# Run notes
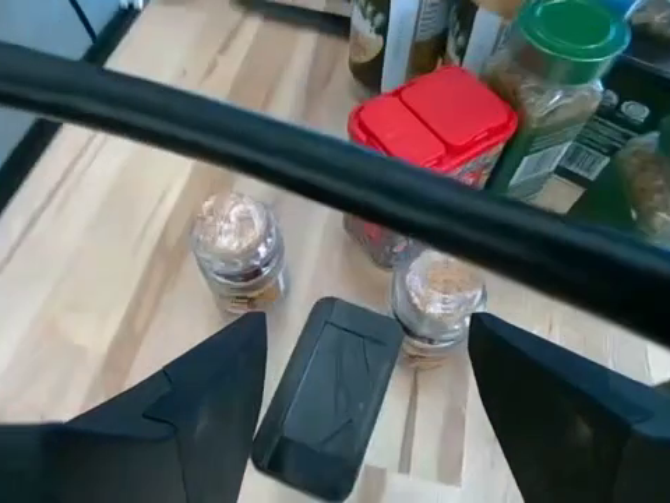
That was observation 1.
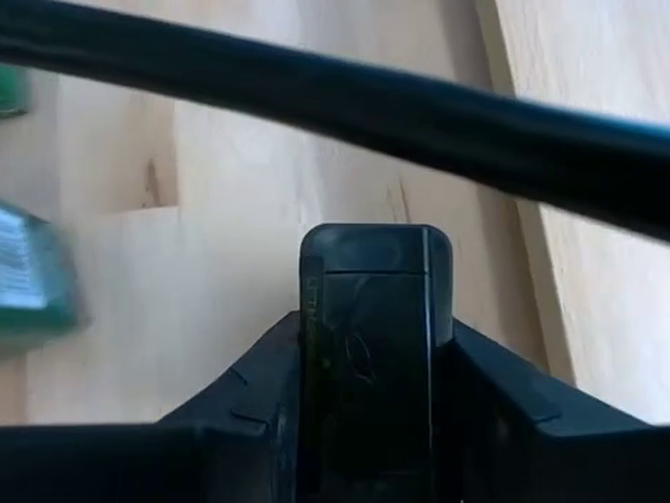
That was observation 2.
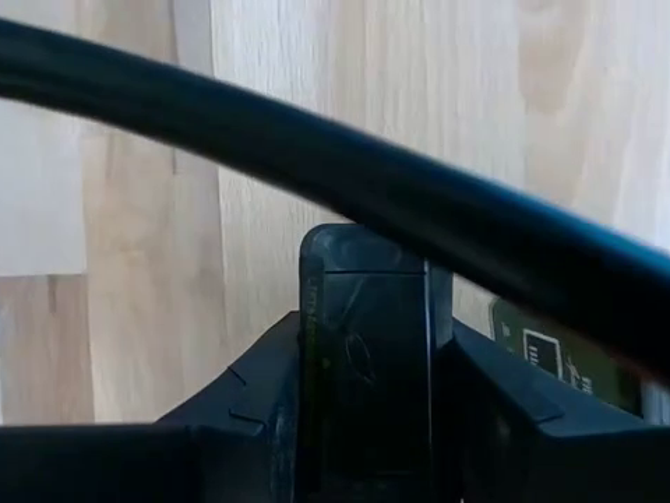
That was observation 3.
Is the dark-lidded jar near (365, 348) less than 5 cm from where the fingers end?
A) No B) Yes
B
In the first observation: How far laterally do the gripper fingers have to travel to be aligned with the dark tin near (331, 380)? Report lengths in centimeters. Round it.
1 cm left.
